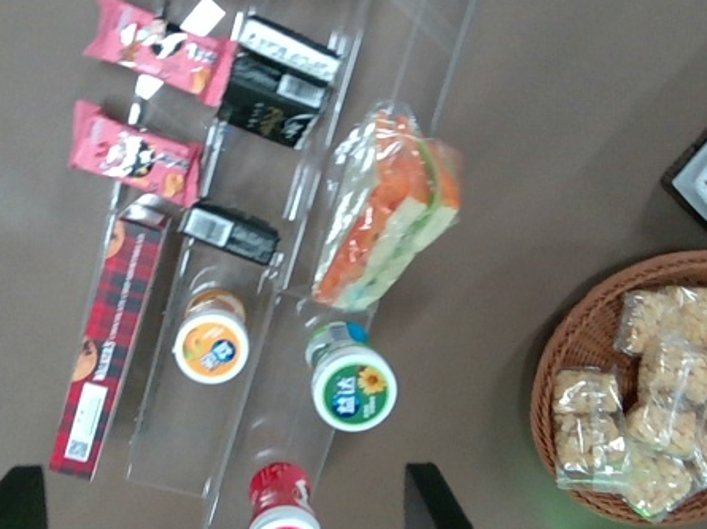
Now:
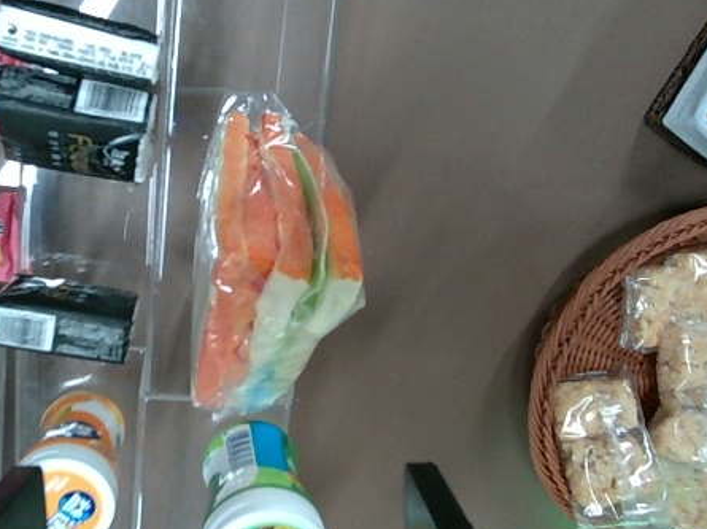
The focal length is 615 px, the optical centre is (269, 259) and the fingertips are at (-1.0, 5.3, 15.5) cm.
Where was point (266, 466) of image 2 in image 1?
[358, 341]
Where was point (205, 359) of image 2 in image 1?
[337, 259]
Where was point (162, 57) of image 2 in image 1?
[339, 70]
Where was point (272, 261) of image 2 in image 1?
[406, 191]
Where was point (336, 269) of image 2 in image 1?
[444, 201]
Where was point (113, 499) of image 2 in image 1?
[246, 354]
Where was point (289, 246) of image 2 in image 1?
[417, 186]
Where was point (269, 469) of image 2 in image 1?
[360, 343]
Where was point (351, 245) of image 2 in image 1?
[454, 192]
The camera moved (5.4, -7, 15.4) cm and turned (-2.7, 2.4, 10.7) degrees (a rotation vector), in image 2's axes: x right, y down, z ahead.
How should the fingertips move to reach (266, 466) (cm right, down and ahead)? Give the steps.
In image 1: (358, 341)
Lens distortion: small
Corrected for the turn = (358, 341) rotated by (2.7, -2.4, -10.7) degrees = (342, 296)
Shift in y = 296 - 466 = -170 px
Pixels from centre = 296 - 259 = 37 px
Depth = (focal length × move down - pixels from centre × move ahead) / shift = (615 × (-7) - 37 × 15.4) / (-170) = (-4305 - 569.8) / (-170) = -4874.8 / (-170) = 28.7 cm
Right of the camera = (x - centre x) × depth / focal length = (266 - 269) × 28.7 / 615 = -0.1 cm
Down from the camera = (y - centre y) × depth / focal length = (466 - 259) × 28.7 / 615 = 9.7 cm
Offset = (right, down, depth) - fingertips = (-0.1, 9.7, 28.7) - (-1.0, 5.3, 15.5) = (0.9, 4.4, 13.2) cm
Between the fingers? no
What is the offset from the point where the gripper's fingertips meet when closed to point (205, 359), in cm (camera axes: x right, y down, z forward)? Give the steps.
In image 1: (337, 259)
Lens distortion: small
Corrected for the turn = (337, 259) rotated by (2.7, -2.4, -10.7) degrees = (307, 220)
Shift in y = 220 - 359 = -139 px
Pixels from centre = 220 - 259 = -39 px
Depth = (focal length × move down - pixels from centre × move ahead) / shift = (615 × (-7) - (-39) × 15.4) / (-139) = (-4305 - (-600.6)) / (-139) = -3704.4 / (-139) = 26.7 cm
Right of the camera = (x - centre x) × depth / focal length = (205 - 269) × 26.7 / 615 = -2.8 cm
Down from the camera = (y - centre y) × depth / focal length = (359 - 259) × 26.7 / 615 = 4.3 cm
Offset = (right, down, depth) - fingertips = (-2.8, 4.3, 26.7) - (-1.0, 5.3, 15.5) = (-1.8, -1.0, 11.2) cm
Between the fingers? no
